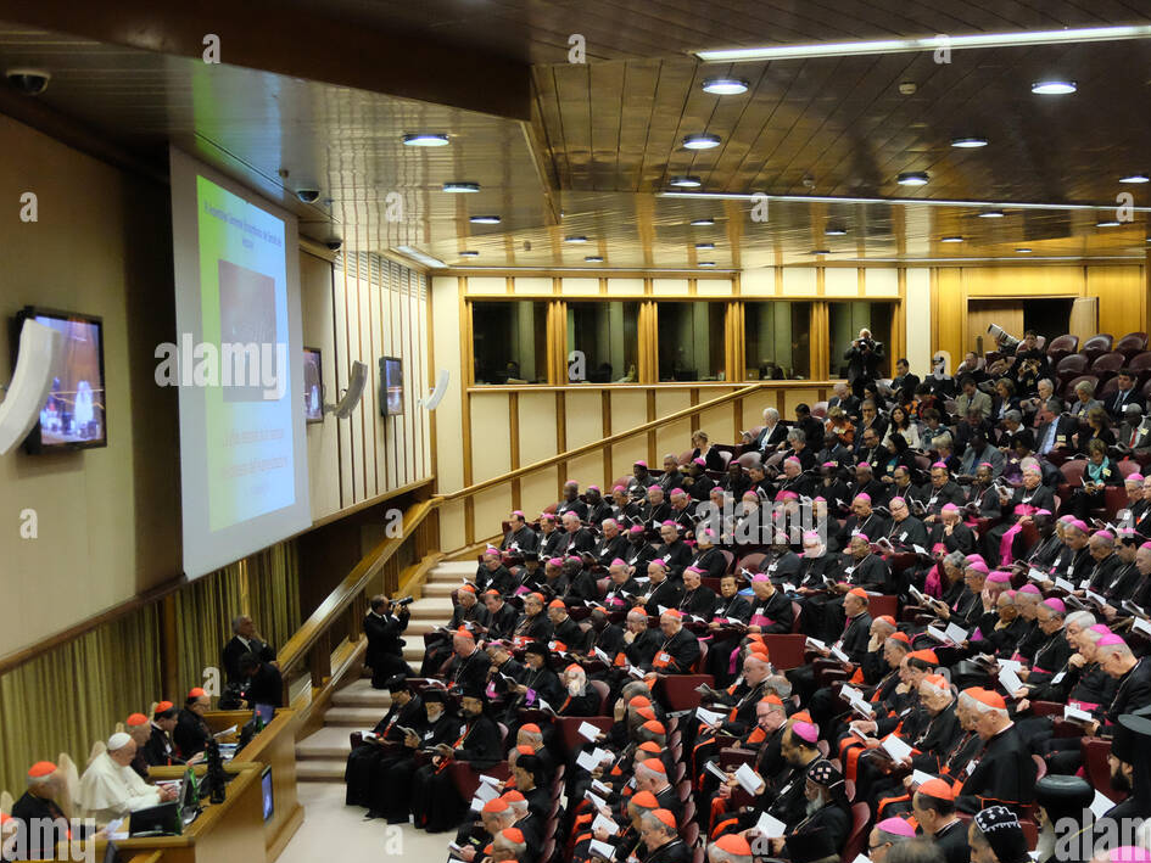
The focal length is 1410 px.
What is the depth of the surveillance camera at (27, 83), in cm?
683.2
